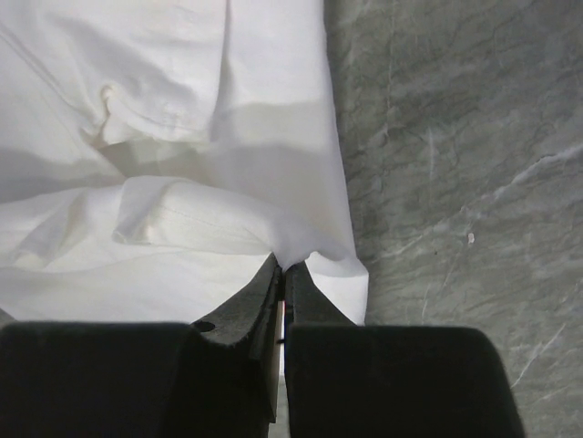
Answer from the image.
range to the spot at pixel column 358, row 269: 0.195 metres
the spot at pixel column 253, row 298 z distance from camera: 0.094 metres
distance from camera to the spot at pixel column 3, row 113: 0.183 metres
